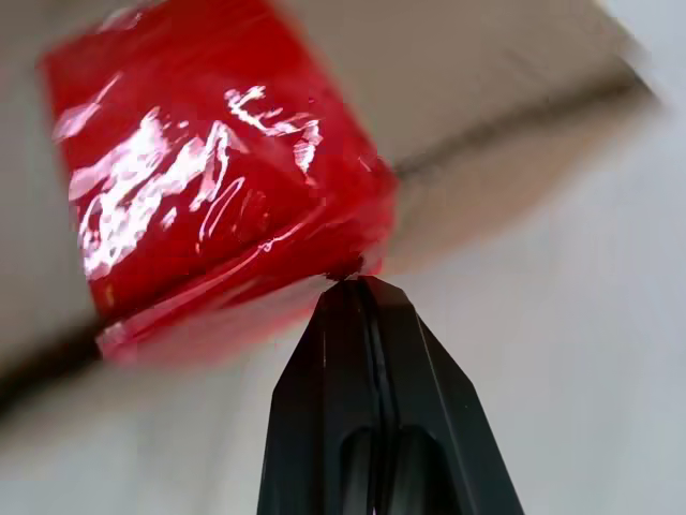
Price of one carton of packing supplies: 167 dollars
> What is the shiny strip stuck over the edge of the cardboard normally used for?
Sealing or holding things together
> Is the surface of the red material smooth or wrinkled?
Wrinkled
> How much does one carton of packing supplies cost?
One carton of packing supplies costs 167 dollars.
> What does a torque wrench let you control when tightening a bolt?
It lets you control how much turning force is applied to the bolt.
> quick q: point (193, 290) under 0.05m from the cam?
Nope
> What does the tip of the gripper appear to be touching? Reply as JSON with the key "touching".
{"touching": "shiny red tape"}
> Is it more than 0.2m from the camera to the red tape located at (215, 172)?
Nope
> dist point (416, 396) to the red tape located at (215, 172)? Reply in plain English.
From point (416, 396) to the red tape located at (215, 172) it is 0.047m.
